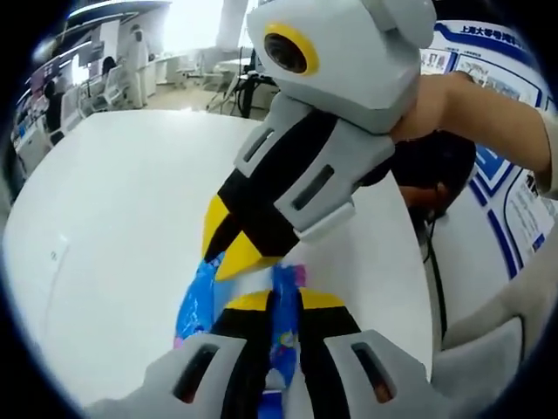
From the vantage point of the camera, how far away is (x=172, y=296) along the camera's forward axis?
0.482 ft

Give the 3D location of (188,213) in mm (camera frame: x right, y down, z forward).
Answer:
(-126, 7, 216)

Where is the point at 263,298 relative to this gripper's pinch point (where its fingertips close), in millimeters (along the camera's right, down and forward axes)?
(-10, 1, -29)

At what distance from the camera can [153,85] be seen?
2267mm

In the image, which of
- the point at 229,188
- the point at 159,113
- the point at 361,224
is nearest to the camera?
the point at 229,188

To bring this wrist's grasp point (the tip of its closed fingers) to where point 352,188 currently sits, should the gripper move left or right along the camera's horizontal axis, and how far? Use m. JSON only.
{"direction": "right", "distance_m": 0.033}

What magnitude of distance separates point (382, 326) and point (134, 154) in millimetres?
495

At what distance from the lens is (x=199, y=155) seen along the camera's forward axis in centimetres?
29.4

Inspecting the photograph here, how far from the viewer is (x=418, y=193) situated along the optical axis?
0.535m

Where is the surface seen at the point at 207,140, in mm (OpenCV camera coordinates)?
(-155, -134, 328)

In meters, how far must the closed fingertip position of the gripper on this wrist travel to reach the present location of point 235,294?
0.073

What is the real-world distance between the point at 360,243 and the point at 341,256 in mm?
41

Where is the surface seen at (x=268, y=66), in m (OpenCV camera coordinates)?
(-0.008, -0.071, 0.073)

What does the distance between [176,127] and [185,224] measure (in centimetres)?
28.2

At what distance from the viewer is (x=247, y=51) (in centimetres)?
275.8

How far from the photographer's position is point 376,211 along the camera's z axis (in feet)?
0.978

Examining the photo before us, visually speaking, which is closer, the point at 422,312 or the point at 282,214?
the point at 282,214

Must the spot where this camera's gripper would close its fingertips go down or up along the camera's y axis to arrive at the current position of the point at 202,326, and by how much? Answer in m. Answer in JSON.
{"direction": "down", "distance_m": 0.033}

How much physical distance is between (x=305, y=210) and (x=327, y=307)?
5.1 centimetres

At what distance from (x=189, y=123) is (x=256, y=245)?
0.416 meters

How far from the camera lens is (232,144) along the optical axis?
0.335 meters

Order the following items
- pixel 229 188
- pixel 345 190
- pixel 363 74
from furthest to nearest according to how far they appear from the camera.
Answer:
1. pixel 229 188
2. pixel 345 190
3. pixel 363 74

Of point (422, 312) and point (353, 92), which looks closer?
point (353, 92)

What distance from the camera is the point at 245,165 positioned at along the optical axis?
0.110m

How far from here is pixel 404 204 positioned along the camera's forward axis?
338mm

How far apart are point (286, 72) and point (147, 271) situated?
0.220 metres
